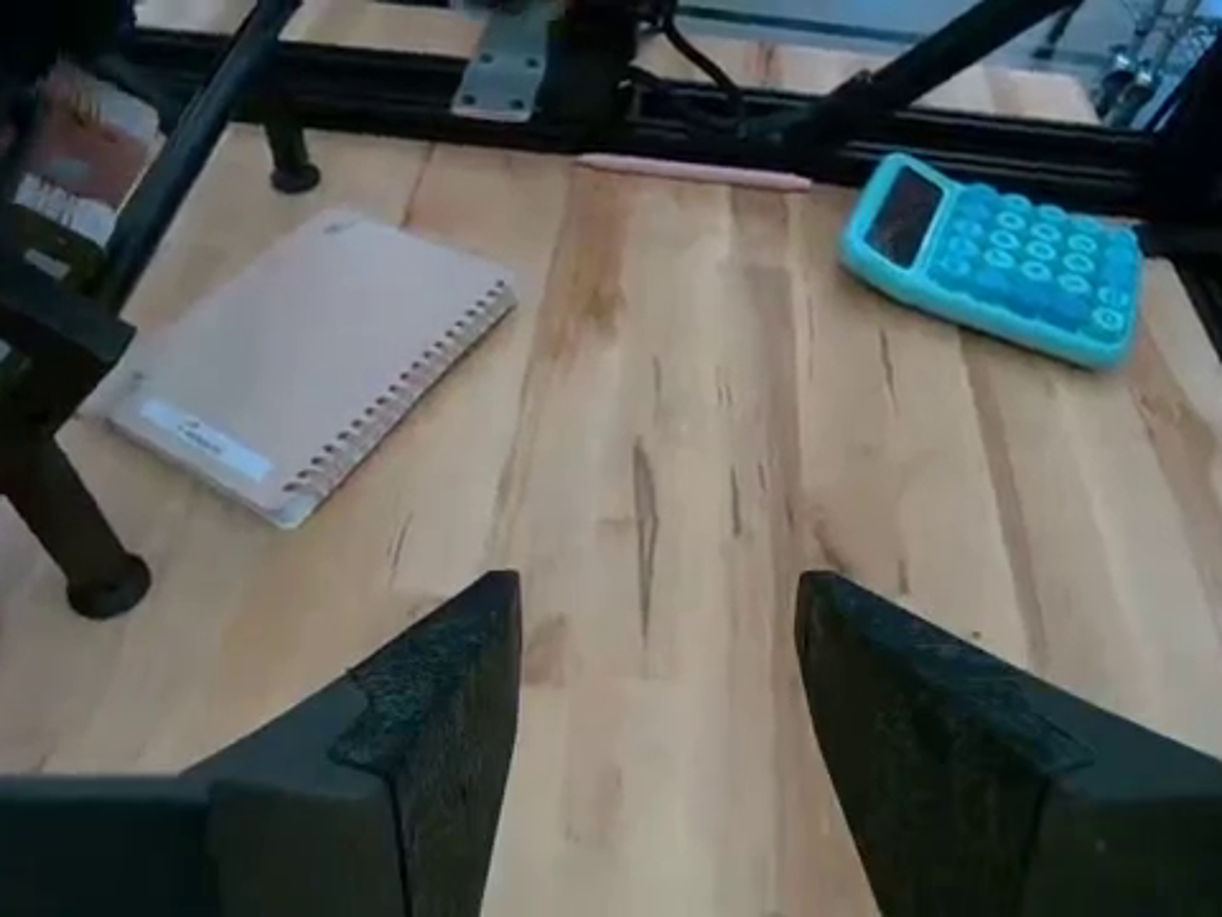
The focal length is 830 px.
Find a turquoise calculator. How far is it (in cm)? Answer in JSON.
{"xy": [1006, 266], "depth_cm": 43.2}
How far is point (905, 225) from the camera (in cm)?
45.8
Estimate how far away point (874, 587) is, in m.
0.340
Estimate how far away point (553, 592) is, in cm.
33.1
